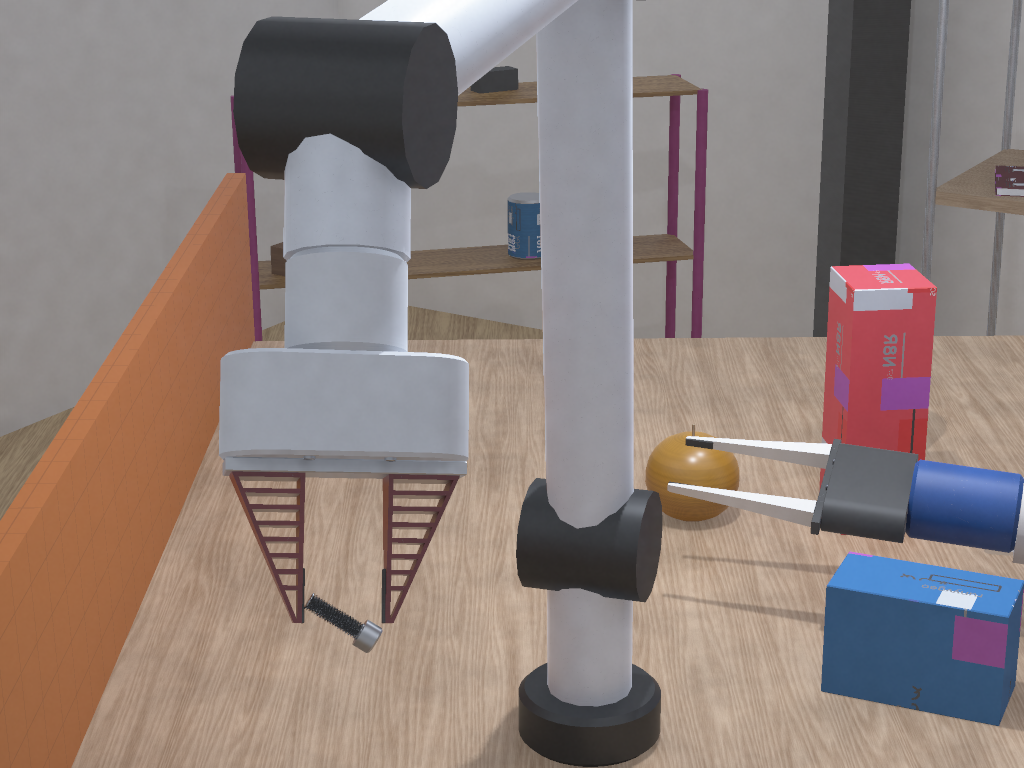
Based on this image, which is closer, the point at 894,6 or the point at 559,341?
the point at 559,341

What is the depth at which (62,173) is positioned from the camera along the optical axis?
4296mm

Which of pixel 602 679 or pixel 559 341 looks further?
pixel 602 679

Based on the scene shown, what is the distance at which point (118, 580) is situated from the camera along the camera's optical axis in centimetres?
134.0

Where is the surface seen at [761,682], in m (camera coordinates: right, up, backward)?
(0.173, -0.207, -1.294)

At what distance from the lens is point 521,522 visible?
116.3 cm

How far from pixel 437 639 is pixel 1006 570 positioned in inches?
17.98

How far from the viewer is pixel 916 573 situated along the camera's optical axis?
1.27 metres

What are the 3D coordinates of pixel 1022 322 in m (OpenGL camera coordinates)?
(1.173, 0.141, -4.282)

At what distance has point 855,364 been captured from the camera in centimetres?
148.2

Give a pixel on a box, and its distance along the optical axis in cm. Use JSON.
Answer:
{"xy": [878, 357], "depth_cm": 148.2}

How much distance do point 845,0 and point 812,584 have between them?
9.441 ft

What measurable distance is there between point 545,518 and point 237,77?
445 millimetres

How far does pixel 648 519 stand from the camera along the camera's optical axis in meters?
1.16

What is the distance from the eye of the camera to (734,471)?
5.043 ft

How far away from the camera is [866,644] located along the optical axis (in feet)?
4.12

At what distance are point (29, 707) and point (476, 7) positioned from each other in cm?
50.4

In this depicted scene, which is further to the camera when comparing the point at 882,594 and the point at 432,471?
the point at 882,594
